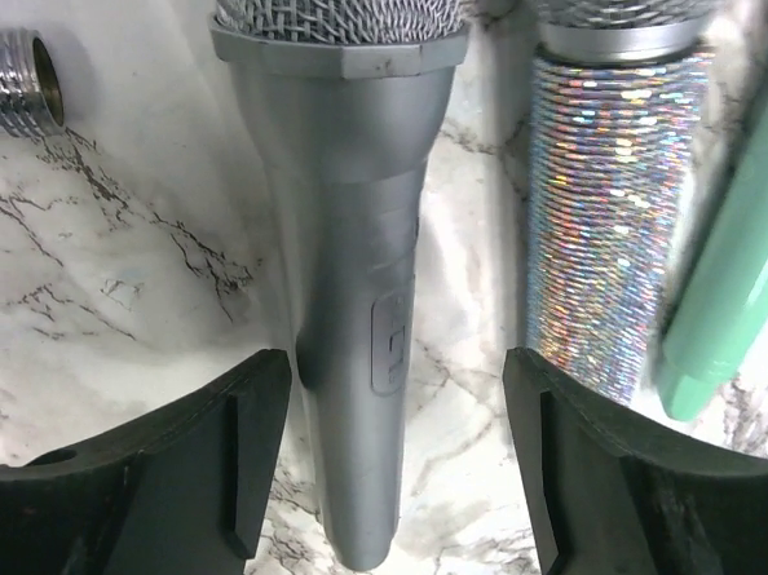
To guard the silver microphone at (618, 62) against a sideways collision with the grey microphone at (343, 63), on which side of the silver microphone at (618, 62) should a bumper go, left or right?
Left

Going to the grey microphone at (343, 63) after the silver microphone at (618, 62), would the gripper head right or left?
Left

